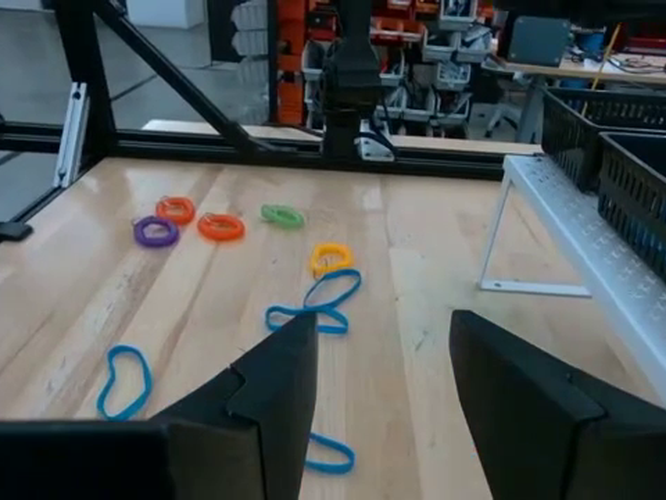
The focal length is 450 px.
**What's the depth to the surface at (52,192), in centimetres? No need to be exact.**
58 cm

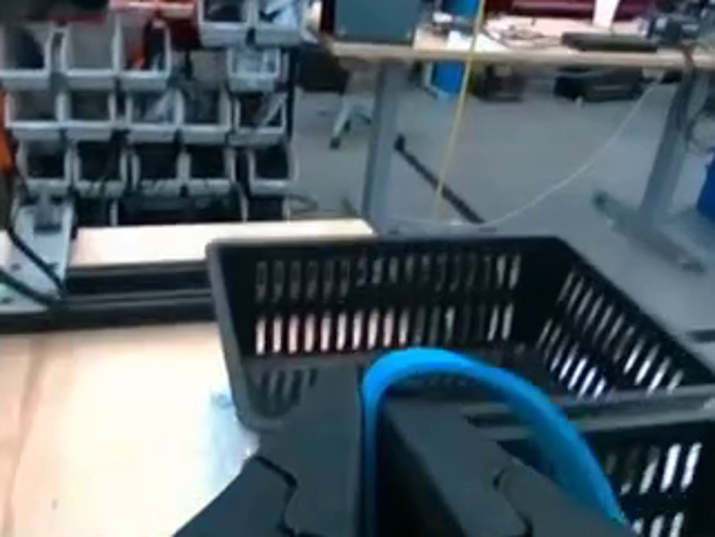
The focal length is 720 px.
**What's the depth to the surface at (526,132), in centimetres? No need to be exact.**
397 cm

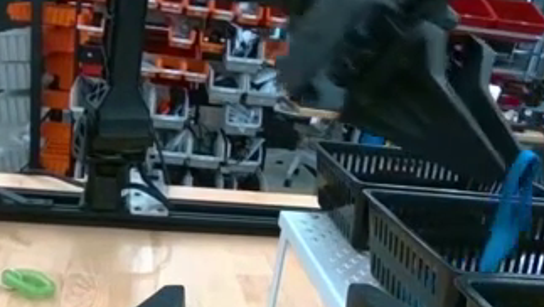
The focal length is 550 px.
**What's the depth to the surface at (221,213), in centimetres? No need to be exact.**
74 cm

